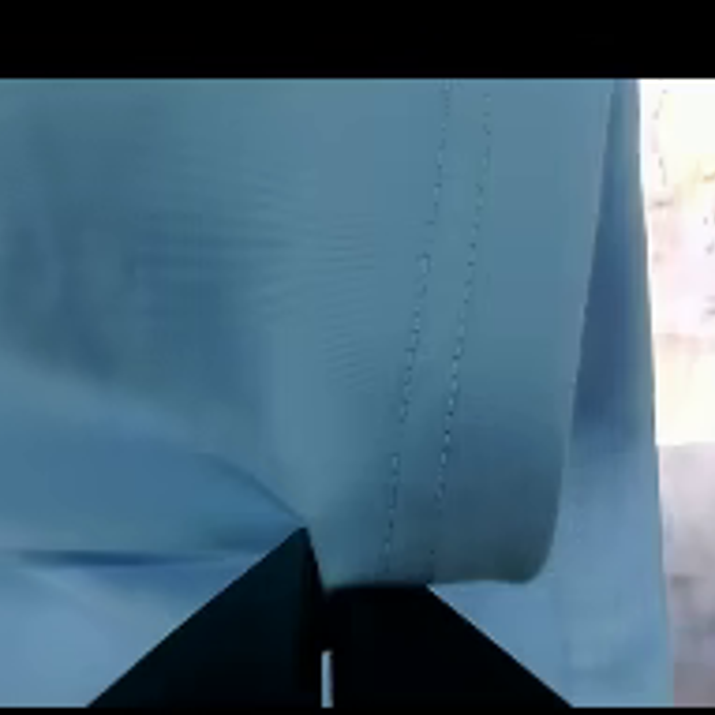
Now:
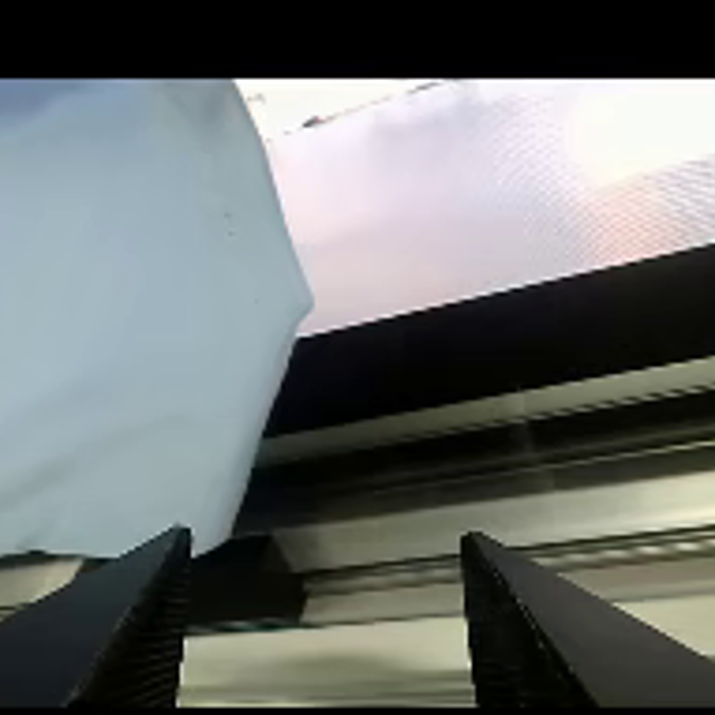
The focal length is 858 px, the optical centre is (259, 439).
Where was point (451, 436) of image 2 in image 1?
out of view
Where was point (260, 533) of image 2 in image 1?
out of view
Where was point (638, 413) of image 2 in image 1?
out of view
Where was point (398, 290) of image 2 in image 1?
out of view
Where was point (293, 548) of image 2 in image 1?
out of view
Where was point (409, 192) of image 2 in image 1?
out of view
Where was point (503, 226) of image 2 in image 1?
out of view
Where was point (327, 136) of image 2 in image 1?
out of view
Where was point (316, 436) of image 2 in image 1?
out of view
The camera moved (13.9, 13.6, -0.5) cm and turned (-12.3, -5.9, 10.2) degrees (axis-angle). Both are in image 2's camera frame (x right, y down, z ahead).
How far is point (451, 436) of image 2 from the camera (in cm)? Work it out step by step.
Match in image 1: out of view, so can't triangulate
Depth by eye ≈ 32.2 cm
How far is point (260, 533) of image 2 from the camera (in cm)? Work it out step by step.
Match in image 1: out of view, so can't triangulate
Depth by eye ≈ 36.4 cm
